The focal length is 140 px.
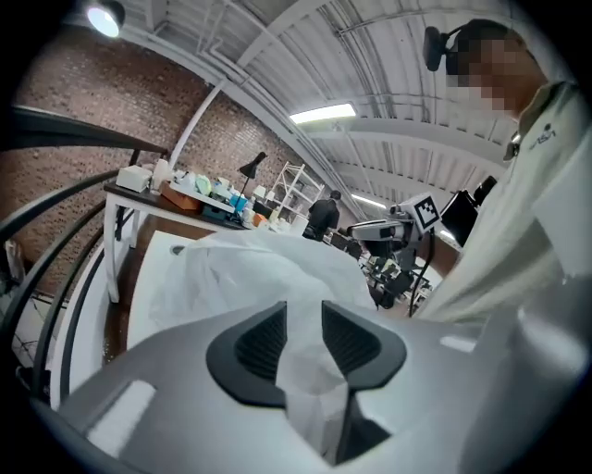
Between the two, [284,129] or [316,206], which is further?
[284,129]

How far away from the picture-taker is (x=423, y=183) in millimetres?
2438

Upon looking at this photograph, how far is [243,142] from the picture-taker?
8.023ft

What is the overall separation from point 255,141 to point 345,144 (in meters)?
2.02

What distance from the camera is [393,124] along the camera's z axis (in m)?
1.51

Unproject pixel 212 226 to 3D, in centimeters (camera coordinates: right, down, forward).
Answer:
(-51.1, -4.1, 74.3)

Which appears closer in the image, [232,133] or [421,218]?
[421,218]

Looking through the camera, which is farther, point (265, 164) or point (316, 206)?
point (265, 164)

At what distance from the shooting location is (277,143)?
9.528ft

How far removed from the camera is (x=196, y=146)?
193.8 centimetres

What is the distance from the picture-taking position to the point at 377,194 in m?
4.47

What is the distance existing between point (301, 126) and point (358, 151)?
1.44 m

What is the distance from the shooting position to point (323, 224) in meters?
1.94

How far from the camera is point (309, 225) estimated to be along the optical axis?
1.99 m

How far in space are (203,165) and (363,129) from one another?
112.43 inches

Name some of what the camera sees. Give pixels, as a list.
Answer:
- pillowcase (249, 269)

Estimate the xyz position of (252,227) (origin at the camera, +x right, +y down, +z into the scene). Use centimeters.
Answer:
(-33.9, -4.4, 97.1)

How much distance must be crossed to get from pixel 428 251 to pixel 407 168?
3.29m
